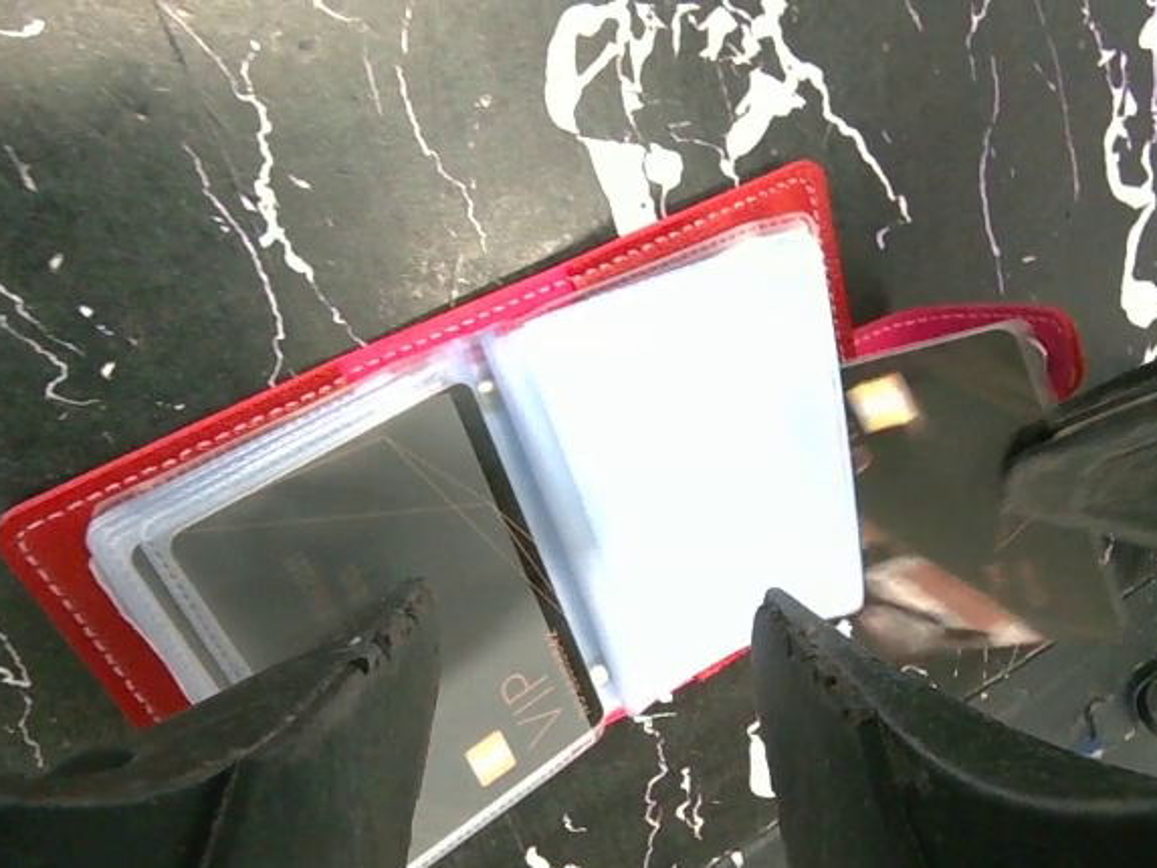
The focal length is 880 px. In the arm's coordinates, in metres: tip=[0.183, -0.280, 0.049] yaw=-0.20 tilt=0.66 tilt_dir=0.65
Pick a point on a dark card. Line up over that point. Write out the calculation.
Dark card: at (945, 398)
Going straight down, the gripper lands at: (542, 547)
Offset right in the image ≈ 0.070 m
Offset up in the image ≈ 0.028 m
Image right, in the arm's axes = (cos(yaw), sin(yaw)) = (cos(-0.20), sin(-0.20)) = (0.980, -0.199)
Image up, in the arm's axes = (-sin(yaw), cos(yaw)) = (0.199, 0.980)
Move = offset right × image right + offset up × image up = 0.070 × (0.980, -0.199) + 0.028 × (0.199, 0.980) = (0.074, 0.014) m
Goal = tip + move = (0.183, -0.280) + (0.074, 0.014) = (0.257, -0.266) m
Distance to move = √(0.074² + 0.014²) = 0.075 m
Lined up to begin with (within 0.02 m)? 0.075 ≥ 0.02, so no
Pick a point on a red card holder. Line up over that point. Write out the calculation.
Red card holder: at (41, 529)
Going straight down, the gripper lands at: (542, 547)
Offset right in the image ≈ -0.080 m
Offset up in the image ≈ 0.017 m
Image right, in the arm's axes = (cos(yaw), sin(yaw)) = (cos(-0.20), sin(-0.20)) = (0.980, -0.199)
Image up, in the arm's axes = (-sin(yaw), cos(yaw)) = (0.199, 0.980)
Move = offset right × image right + offset up × image up = -0.080 × (0.980, -0.199) + 0.017 × (0.199, 0.980) = (-0.075, 0.033) m
Goal = tip + move = (0.183, -0.280) + (-0.075, 0.033) = (0.108, -0.247) m
Distance to move = √((-0.075)² + 0.033²) = 0.082 m
Lined up to begin with (within 0.02 m)? 0.082 ≥ 0.02, so no
